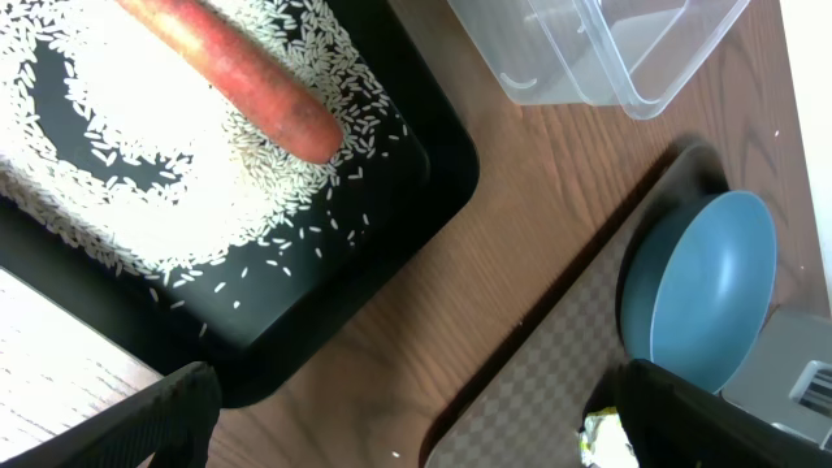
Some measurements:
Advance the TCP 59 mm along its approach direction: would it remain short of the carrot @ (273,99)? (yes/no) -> yes
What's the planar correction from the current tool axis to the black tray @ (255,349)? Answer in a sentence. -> To center the black tray @ (255,349) on the tool axis, the gripper moves 90 mm left and 86 mm down.
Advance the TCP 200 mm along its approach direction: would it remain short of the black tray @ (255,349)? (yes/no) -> no
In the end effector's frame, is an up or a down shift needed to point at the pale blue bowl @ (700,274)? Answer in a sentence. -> In the gripper's frame, pointing straight at the pale blue bowl @ (700,274) requires the gripper to move down.
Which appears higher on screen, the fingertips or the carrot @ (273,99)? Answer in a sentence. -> The carrot @ (273,99) is higher in the photo.
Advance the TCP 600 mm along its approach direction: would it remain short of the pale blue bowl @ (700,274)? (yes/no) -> no
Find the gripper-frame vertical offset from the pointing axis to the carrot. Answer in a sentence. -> To line the gripper up with the carrot in its own frame, it must move 44 mm up.
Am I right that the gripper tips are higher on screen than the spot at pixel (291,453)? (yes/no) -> Yes.
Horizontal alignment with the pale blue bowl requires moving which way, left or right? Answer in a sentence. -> Horizontally, the pale blue bowl is offset from the gripper to the right.
